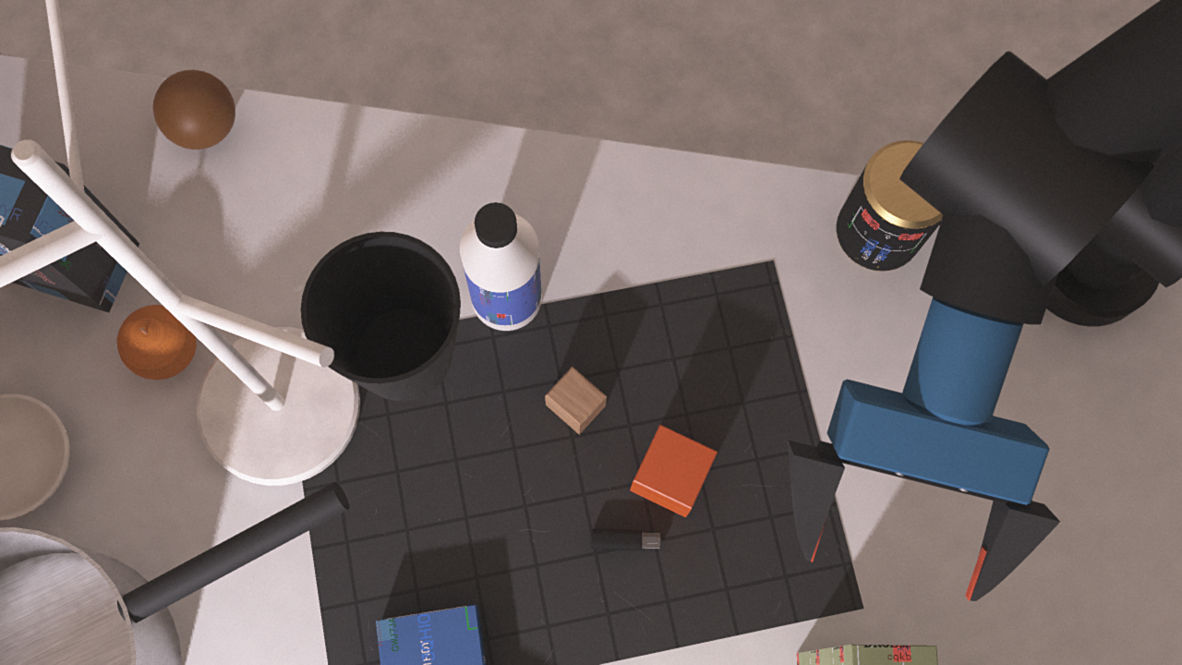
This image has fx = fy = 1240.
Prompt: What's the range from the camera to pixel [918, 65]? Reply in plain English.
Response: It's about 189.0 cm away.

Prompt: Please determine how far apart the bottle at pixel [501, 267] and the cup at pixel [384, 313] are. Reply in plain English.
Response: roughly 13.1 cm

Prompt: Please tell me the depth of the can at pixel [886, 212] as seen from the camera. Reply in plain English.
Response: Its depth is about 95.5 cm.

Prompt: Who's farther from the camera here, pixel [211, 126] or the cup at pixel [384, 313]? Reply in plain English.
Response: I think pixel [211, 126].

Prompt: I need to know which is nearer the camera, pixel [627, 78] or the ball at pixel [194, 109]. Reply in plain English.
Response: The ball at pixel [194, 109], by the look of it.

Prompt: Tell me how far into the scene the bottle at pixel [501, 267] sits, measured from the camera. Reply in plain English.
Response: Around 90.5 cm.

